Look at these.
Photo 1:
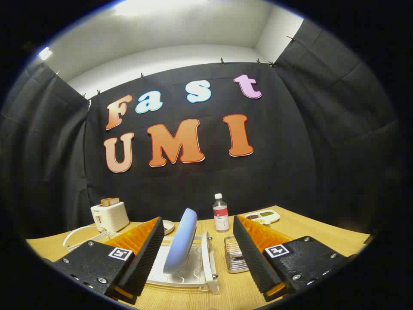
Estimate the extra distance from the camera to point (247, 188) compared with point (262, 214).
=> roughly 224 millimetres
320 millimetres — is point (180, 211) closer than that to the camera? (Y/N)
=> N
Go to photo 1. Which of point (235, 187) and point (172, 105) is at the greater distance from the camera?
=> point (172, 105)
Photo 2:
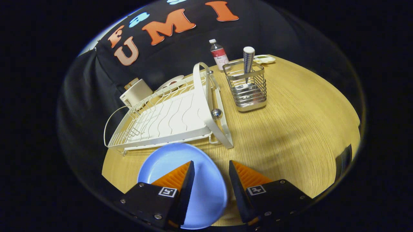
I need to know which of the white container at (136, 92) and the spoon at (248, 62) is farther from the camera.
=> the white container
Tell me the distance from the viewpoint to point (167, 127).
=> roughly 274 millimetres
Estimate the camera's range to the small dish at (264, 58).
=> roughly 358 millimetres
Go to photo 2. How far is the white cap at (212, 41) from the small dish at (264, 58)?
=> roughly 253 millimetres
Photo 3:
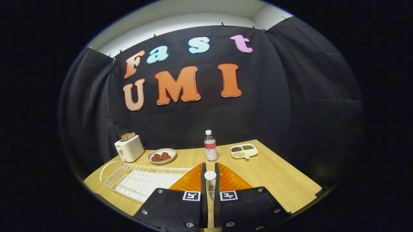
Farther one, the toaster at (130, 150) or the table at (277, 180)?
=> the toaster
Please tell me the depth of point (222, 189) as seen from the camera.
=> roughly 78 millimetres
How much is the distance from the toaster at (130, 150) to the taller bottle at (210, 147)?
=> roughly 494 millimetres
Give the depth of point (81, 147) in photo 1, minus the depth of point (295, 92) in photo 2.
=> 587 millimetres
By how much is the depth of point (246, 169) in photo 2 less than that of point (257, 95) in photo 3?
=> 637 millimetres
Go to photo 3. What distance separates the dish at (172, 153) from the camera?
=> roughly 612 millimetres
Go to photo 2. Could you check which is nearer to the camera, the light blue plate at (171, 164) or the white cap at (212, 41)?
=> the light blue plate
